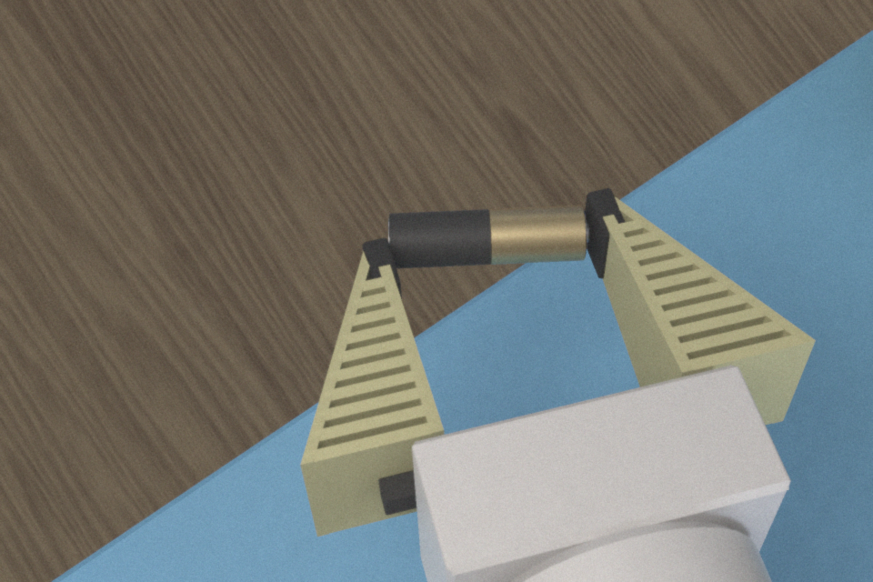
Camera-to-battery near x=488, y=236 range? 330 mm.
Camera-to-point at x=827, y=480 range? 440 mm.
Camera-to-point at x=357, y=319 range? 309 mm.
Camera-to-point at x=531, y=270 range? 460 mm.
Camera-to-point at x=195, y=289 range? 1327 mm.
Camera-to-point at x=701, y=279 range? 311 mm.
